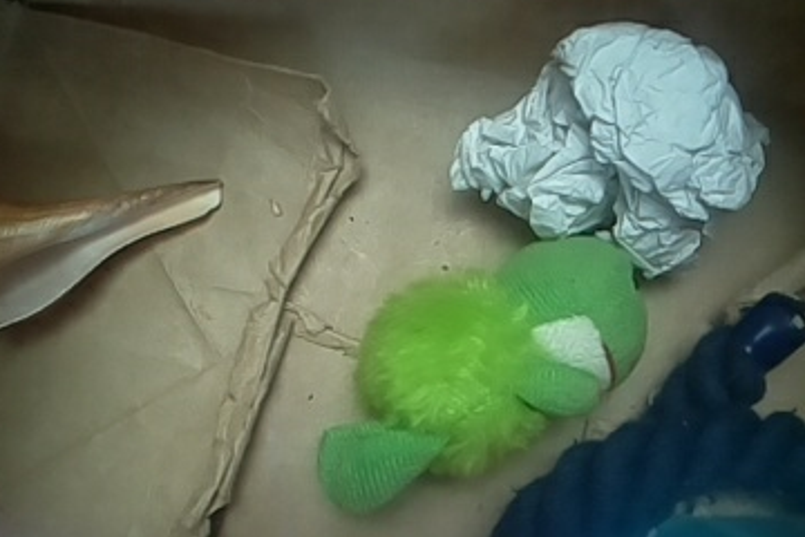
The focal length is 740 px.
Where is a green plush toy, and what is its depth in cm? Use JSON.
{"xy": [472, 356], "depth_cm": 15.6}
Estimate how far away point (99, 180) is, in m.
0.207
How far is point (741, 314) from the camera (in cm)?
18.6
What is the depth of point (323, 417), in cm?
19.9
